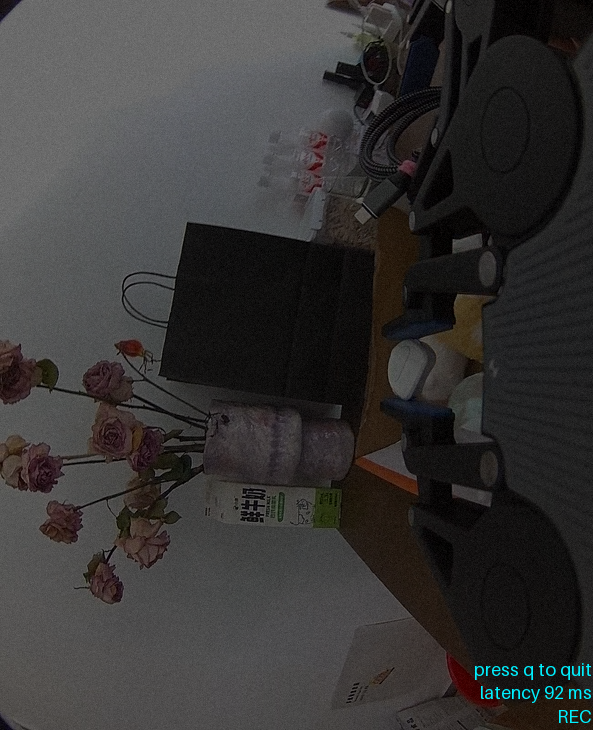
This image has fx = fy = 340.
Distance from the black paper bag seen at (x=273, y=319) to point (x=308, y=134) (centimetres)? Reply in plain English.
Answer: They're about 44cm apart.
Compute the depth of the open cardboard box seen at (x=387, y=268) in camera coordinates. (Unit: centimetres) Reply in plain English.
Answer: About 40cm.
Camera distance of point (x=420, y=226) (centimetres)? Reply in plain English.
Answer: 9cm from the camera.
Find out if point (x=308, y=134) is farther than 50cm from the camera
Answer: yes
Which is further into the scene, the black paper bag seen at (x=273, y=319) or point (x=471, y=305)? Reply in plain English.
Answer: The black paper bag seen at (x=273, y=319), I'd say.
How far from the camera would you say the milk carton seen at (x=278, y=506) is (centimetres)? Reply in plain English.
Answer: It's about 55cm away.
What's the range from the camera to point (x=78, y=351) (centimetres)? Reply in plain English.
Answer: I'd estimate 55cm.
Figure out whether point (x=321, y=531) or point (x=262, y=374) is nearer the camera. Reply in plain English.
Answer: point (x=262, y=374)
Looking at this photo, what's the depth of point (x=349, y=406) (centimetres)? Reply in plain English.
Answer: I'd say 55cm.
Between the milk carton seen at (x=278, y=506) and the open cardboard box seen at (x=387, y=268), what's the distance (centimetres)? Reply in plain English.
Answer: Around 41cm.
